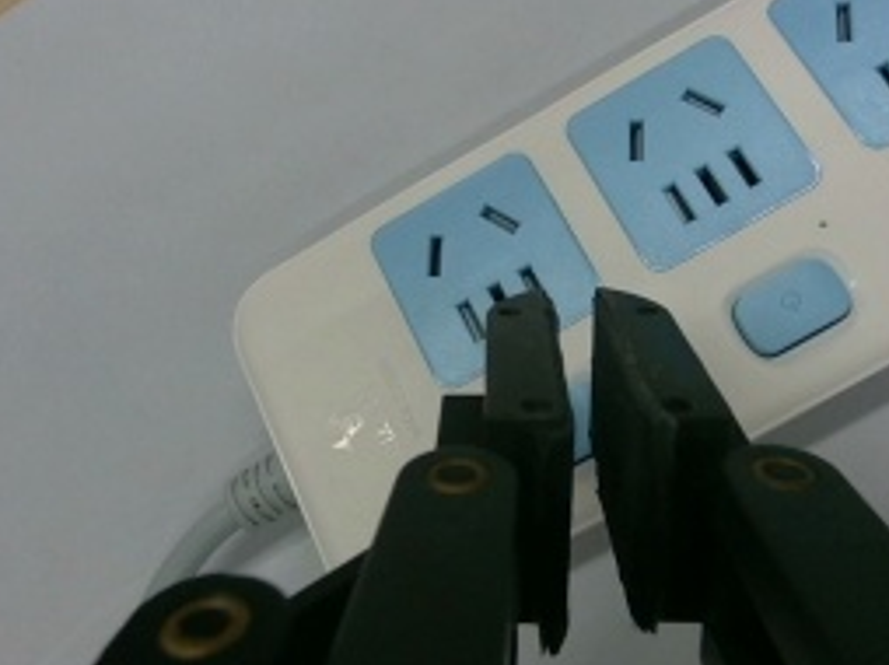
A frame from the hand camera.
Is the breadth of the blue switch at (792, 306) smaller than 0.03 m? yes
